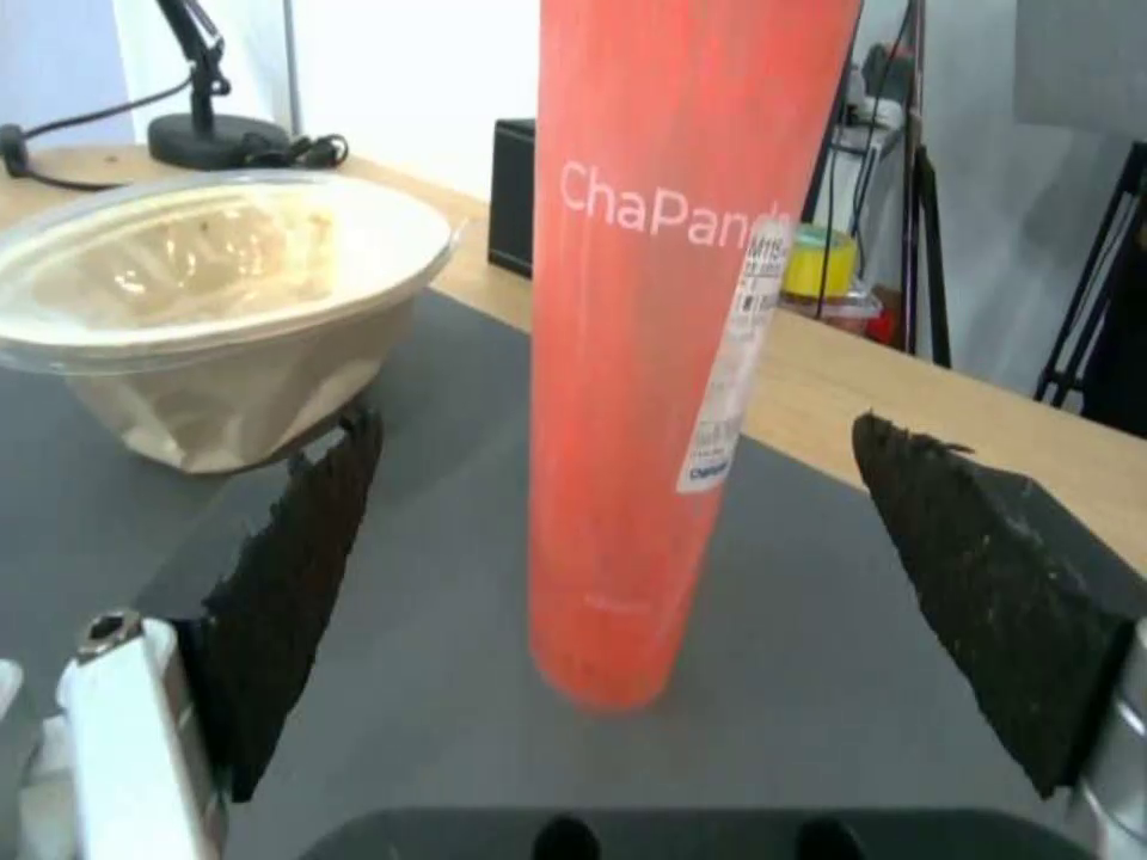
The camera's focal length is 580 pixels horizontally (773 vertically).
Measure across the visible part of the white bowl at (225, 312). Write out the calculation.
Physical size ~ 14.2 cm
Edge pixels: (225, 173), (225, 470)
Size in the image = 470 - 173 = 297 px
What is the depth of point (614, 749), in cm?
18.1
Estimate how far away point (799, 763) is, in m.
0.186
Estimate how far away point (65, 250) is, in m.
0.251
